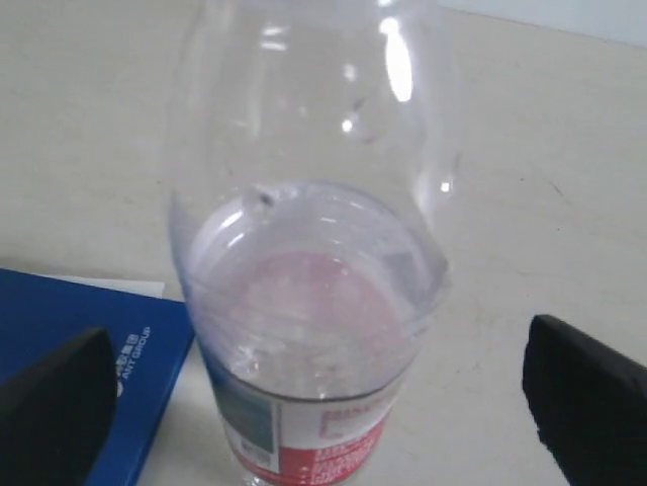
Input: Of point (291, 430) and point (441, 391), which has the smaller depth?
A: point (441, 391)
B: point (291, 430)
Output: B: point (291, 430)
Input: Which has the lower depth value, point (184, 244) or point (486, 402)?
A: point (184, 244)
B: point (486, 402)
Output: B: point (486, 402)
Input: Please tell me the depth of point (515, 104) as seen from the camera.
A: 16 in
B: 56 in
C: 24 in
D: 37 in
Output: A: 16 in
